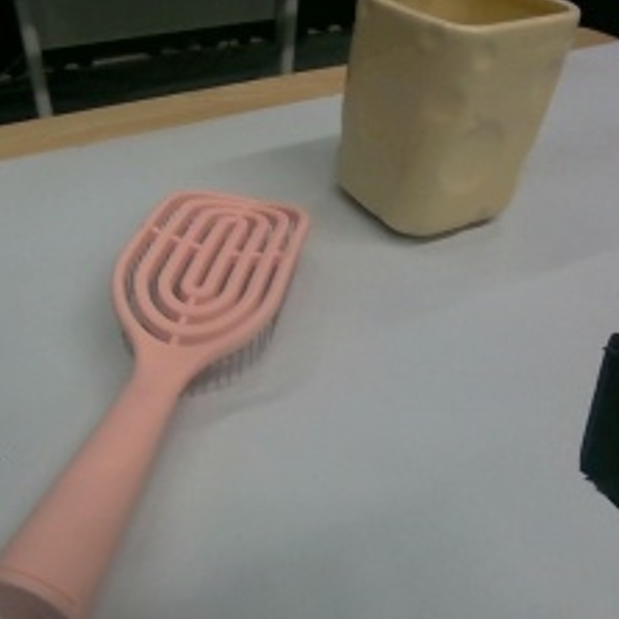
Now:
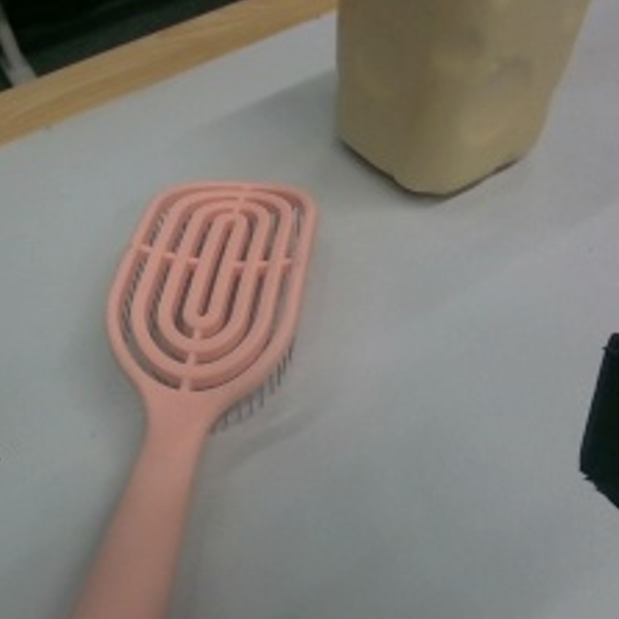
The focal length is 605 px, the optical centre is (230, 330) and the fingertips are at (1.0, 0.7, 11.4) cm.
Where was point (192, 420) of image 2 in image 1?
[176, 368]
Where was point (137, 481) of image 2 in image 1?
[118, 408]
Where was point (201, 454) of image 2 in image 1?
[179, 404]
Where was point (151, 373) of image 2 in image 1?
[145, 327]
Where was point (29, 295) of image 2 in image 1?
[40, 273]
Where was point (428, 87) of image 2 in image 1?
[417, 133]
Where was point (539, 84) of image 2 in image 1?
[511, 149]
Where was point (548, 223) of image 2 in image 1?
[515, 270]
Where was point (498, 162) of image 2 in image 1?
[473, 215]
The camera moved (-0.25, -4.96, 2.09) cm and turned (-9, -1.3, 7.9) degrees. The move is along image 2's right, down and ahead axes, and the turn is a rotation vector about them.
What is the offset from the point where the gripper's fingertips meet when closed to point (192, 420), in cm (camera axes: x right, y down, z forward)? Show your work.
In image 1: (176, 368)
Lens distortion: small
With the camera's turn undone = (176, 368) rotated by (9, 1.3, -7.9) degrees = (189, 279)
Disparity in y = 279 − 420 = -141 px
Pixels from centre = 279 − 330 = -51 px
Depth = (focal length × move down − pixels from centre × move ahead) ÷ disparity = (605 × (-4.96) − (-51) × 2.09) ÷ (-141) = (-3000.8 − (-106.59)) ÷ (-141) = -2894.21 ÷ (-141) = 20.5 cm
Right of the camera = (x − centre x) × depth ÷ focal length = (192 − 230) × 20.5 ÷ 605 = -1.3 cm
Down from the camera = (y − centre y) × depth ÷ focal length = (420 − 330) × 20.5 ÷ 605 = 3.0 cm
From the fingertips = (right, down, depth) − fingertips = (-1.3, 3.0, 20.5) − (1.0, 0.7, 11.4) = (-2.3, 2.3, 9.1) cm
Between the fingers? no
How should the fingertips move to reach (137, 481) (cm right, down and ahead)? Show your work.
In image 1: (118, 408)
Lens distortion: small
With the camera's turn undone = (118, 408) rotated by (9, 1.3, -7.9) degrees = (138, 326)
Disparity in y = 326 − 481 = -155 px
Pixels from centre = 326 − 330 = -4 px
Depth = (focal length × move down − pixels from centre × move ahead) ÷ disparity = (605 × (-4.96) − (-4) × 2.09) ÷ (-155) = (-3000.8 − (-8.36)) ÷ (-155) = -2992.44 ÷ (-155) = 19.3 cm
Right of the camera = (x − centre x) × depth ÷ focal length = (137 − 230) × 19.3 ÷ 605 = -3.0 cm
Down from the camera = (y − centre y) × depth ÷ focal length = (481 − 330) × 19.3 ÷ 605 = 4.8 cm
From the fingertips = (right, down, depth) − fingertips = (-3.0, 4.8, 19.3) − (1.0, 0.7, 11.4) = (-4.0, 4.1, 7.9) cm
Between the fingers? no
